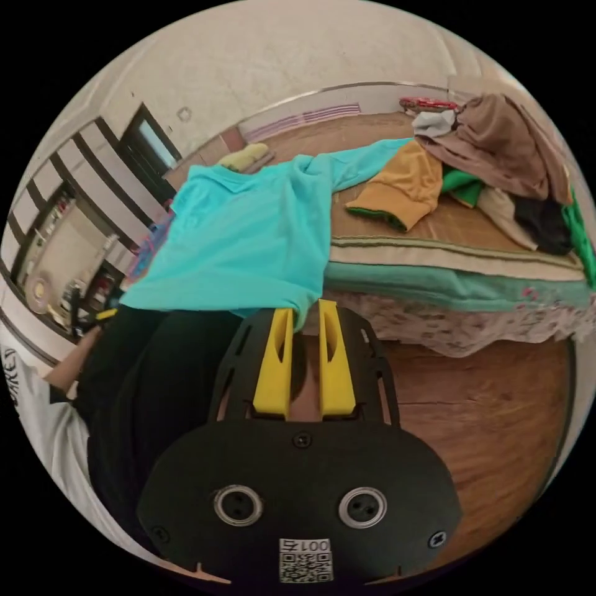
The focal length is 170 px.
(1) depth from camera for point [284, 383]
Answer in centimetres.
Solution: It's roughly 6.7 cm from the lens.
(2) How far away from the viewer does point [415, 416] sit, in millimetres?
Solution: I'd estimate 435 mm.
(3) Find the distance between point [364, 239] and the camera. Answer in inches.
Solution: Estimated at 7.4 in.
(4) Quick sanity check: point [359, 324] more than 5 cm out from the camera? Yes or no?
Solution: yes
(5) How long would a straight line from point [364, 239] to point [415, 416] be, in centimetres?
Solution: About 60.4 cm.
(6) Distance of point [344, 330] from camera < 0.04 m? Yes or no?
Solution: no
